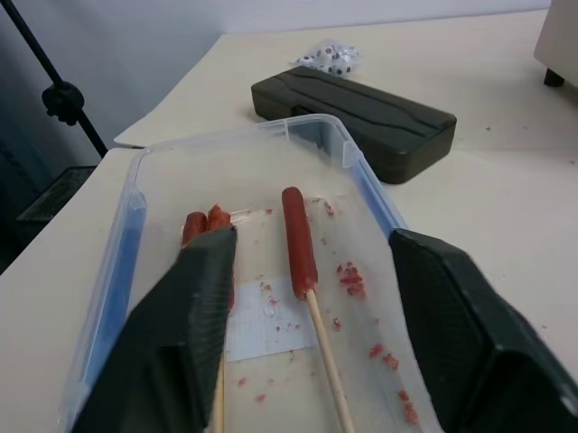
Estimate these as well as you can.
* **the thin wooden skewer at (x=344, y=412) depth value:** 15.5 cm
* **viewer distance to the red sausage at (x=302, y=261):** 21.0 cm
* **line length the thin wooden skewer at (x=344, y=412) to the red sausage at (x=302, y=261):** 8.3 cm
